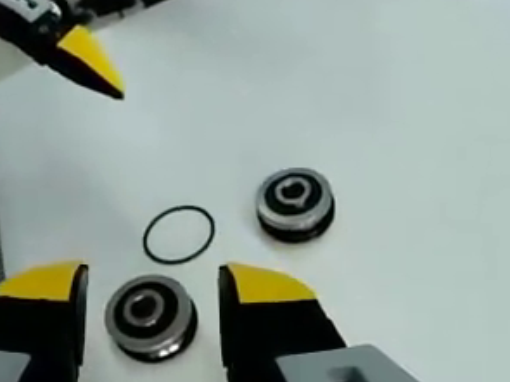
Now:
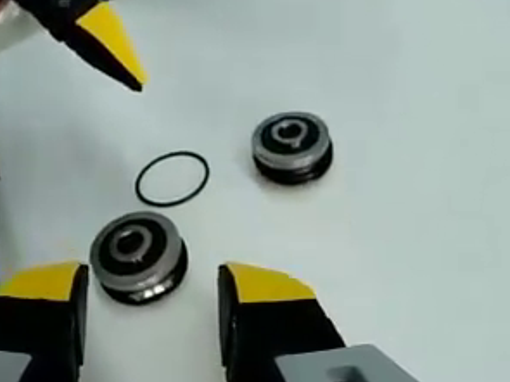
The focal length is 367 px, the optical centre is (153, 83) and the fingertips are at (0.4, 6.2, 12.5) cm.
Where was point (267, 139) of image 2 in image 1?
[270, 198]
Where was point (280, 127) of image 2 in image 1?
[284, 186]
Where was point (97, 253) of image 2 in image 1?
[112, 315]
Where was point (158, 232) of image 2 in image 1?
[169, 296]
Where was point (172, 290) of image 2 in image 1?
[184, 347]
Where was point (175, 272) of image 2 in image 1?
[187, 332]
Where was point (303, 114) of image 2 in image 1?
[305, 171]
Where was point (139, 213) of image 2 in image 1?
[149, 276]
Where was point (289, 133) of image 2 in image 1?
[293, 193]
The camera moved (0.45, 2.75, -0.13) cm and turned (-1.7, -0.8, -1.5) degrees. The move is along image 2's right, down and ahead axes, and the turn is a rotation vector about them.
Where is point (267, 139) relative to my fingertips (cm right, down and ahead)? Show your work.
Same point in image 1: (270, 198)
Lens distortion: too large to triangulate
Estimated depth ≈ 18.2 cm
Right of the camera ≈ 5.9 cm
Down from the camera ≈ 2.9 cm
From the fingertips = (right, down, depth) - fingertips = (5.9, 2.9, 18.2) - (0.4, 6.2, 12.5) = (5.5, -3.3, 5.7) cm
Would the fingertips close on that exact spot? no
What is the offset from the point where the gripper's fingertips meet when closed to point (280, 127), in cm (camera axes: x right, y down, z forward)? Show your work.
Same point in image 1: (284, 186)
Lens distortion: too large to triangulate
Estimated depth ≈ 18.4 cm
Right of the camera ≈ 6.7 cm
Down from the camera ≈ 2.3 cm
From the fingertips = (right, down, depth) - fingertips = (6.7, 2.3, 18.4) - (0.4, 6.2, 12.5) = (6.3, -3.9, 5.9) cm
Would the fingertips close on that exact spot? no
